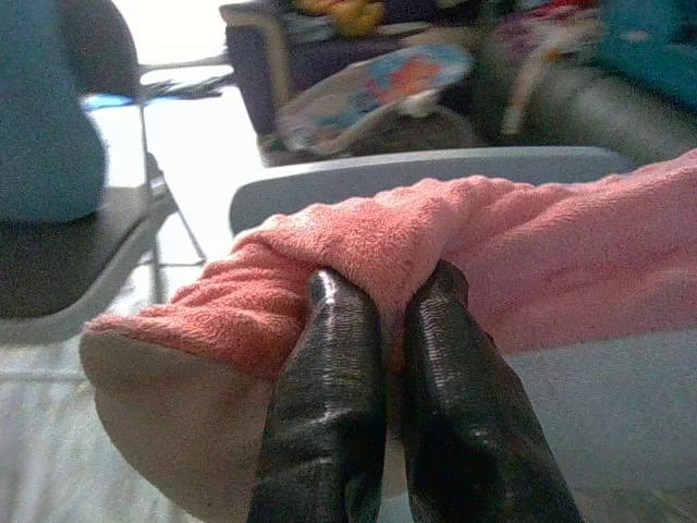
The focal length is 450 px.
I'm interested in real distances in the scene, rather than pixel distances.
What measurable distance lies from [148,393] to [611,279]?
0.107 meters

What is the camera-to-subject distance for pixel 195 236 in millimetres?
870

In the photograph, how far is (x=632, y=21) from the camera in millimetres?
951

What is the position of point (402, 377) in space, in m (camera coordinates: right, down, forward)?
(0.008, 0.020, 0.076)

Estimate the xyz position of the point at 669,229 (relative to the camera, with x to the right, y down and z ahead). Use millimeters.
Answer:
(76, -7, 107)

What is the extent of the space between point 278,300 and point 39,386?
1096 mm

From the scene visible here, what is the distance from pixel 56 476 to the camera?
2.632 feet

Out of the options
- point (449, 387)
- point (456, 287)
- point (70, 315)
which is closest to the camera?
point (449, 387)

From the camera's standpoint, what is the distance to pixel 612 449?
10.0cm

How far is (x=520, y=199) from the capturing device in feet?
0.383

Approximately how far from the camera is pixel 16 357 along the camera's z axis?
99.2 cm

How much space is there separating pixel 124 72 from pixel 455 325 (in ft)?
2.445

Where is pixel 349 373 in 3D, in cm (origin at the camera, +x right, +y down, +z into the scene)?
(-0.1, 1.6, 6.2)

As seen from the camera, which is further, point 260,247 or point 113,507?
point 113,507

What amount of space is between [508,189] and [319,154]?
3.897ft

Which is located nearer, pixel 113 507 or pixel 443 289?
pixel 443 289

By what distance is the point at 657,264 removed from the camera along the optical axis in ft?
0.350

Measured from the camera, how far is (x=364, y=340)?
0.067 meters

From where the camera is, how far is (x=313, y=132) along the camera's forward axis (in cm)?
136.8

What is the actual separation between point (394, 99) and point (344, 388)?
148.6cm

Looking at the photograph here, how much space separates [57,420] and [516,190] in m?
1.048

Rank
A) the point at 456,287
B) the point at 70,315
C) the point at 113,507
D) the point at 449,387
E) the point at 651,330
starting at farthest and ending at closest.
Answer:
1. the point at 113,507
2. the point at 70,315
3. the point at 651,330
4. the point at 456,287
5. the point at 449,387
